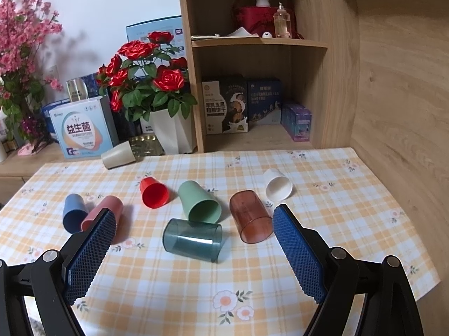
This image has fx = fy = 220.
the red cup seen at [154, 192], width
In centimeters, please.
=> Around 6.3cm
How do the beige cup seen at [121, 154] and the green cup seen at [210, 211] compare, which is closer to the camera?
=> The green cup
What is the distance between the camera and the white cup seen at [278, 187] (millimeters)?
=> Around 485mm
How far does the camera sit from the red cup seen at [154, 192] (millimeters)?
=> Around 515mm
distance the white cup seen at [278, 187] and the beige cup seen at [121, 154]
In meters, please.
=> Around 0.484m
